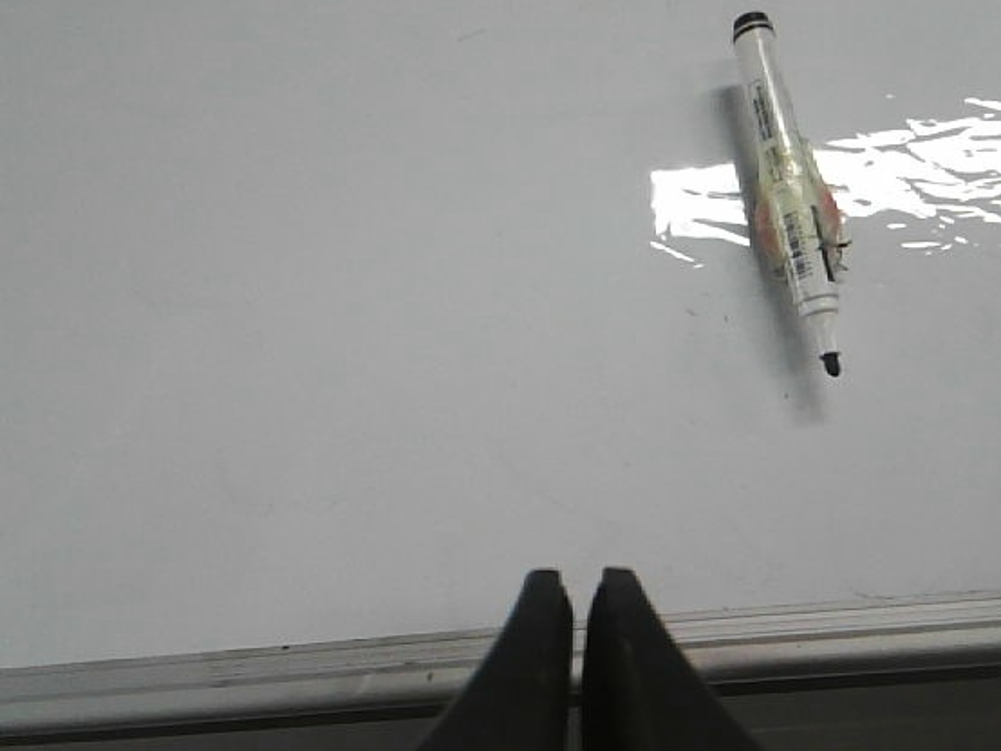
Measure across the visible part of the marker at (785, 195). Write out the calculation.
True size ≈ 2.5 cm
Opposite edges: (755, 207), (825, 182)
Size in the image = √((825 − 755)² + (207 − 182)²) = 74 px
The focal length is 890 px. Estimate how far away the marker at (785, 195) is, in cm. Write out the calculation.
Depth = focal length × true size / size in the image = 890 × 2.5 / 74 = 30.1 cm
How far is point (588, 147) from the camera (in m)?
0.34
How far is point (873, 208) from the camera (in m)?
0.33
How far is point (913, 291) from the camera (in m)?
0.31
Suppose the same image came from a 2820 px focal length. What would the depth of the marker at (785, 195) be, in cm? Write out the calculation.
Depth = focal length × true size / size in the image = 2820 × 2.5 / 74 = 95.3 cm
